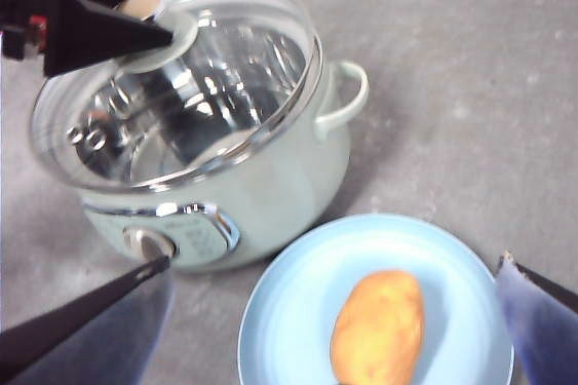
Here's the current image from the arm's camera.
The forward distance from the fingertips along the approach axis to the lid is 14.6 in.
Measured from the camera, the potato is 12.0 in away.
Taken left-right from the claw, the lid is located 4.4 in to the left.
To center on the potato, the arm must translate right.
